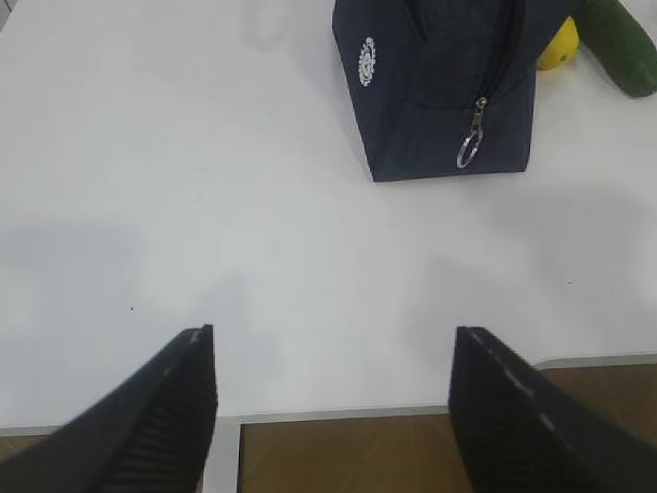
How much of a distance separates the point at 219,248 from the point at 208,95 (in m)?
0.173

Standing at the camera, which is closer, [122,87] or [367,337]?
[367,337]

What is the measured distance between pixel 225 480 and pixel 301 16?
448 millimetres

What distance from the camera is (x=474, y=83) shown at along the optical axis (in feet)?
1.116

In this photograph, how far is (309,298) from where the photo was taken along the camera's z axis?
371 millimetres

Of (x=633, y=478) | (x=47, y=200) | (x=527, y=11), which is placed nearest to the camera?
(x=633, y=478)

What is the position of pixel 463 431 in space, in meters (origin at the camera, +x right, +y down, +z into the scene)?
(0.028, 0.038, 0.112)

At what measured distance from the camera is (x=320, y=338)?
355 mm

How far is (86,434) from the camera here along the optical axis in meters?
0.078

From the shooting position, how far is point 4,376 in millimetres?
346

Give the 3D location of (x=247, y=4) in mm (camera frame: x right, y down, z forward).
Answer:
(-88, -262, 568)

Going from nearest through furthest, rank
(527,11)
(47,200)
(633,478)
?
1. (633,478)
2. (527,11)
3. (47,200)

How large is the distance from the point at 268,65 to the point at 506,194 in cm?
25.9

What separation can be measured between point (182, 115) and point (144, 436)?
434mm

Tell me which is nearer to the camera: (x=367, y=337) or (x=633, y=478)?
(x=633, y=478)

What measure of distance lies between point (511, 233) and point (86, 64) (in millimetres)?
430

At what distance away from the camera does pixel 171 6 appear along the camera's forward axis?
1.870 feet

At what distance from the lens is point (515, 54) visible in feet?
1.052

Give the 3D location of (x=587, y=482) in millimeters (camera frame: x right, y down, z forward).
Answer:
(31, 28, 65)

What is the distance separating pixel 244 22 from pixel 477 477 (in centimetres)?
53.9

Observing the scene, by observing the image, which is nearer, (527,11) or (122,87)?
(527,11)

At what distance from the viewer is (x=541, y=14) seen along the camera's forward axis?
1.012 ft

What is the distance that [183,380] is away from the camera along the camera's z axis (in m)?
0.099
